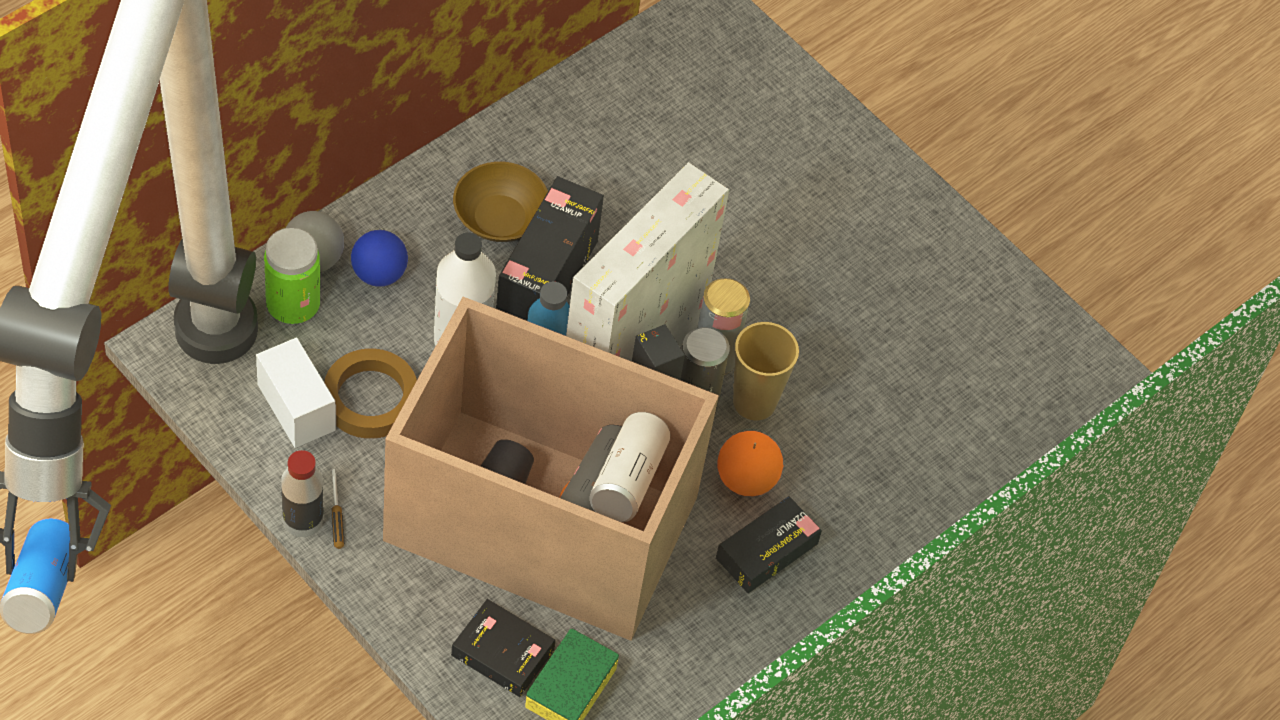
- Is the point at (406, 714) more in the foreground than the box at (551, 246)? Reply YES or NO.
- NO
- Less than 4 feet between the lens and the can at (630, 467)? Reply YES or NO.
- NO
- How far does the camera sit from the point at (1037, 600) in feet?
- Estimated at 10.5 feet.
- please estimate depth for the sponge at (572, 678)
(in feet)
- I'd say 9.9 feet.
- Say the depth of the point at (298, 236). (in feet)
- Around 10.5 feet.
